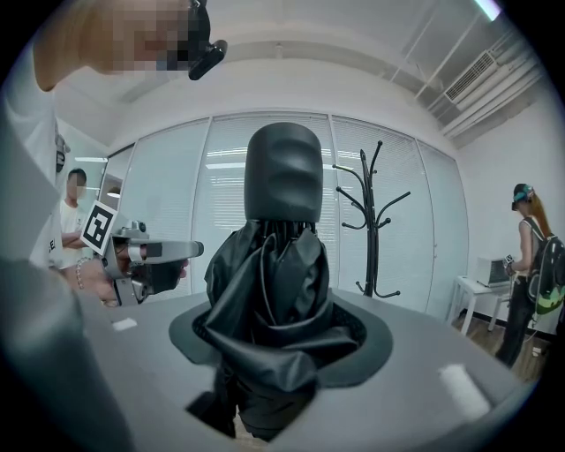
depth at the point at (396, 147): 115.8 centimeters.
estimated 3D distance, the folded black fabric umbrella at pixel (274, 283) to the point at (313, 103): 185.2 centimeters.
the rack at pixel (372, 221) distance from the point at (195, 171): 155.5 centimeters.
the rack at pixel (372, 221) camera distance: 64.8 centimeters.
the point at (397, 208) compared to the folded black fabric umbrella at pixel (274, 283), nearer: The folded black fabric umbrella at pixel (274, 283).
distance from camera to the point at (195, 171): 117.2 centimeters.
